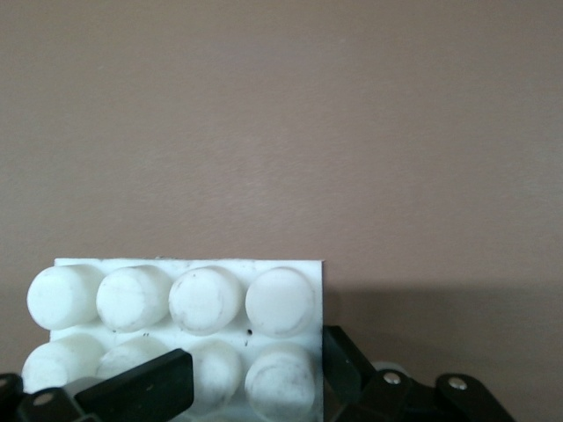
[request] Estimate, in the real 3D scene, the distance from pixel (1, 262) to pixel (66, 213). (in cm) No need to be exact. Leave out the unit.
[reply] 4
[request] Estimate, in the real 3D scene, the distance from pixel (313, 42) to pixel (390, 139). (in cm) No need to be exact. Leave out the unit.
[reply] 6
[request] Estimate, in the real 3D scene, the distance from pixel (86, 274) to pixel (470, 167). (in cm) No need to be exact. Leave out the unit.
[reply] 18
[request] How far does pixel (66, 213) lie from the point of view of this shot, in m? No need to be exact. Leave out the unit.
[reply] 0.18
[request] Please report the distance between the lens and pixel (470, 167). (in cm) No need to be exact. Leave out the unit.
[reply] 15
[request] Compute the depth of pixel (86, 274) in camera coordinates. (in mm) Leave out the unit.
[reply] 156
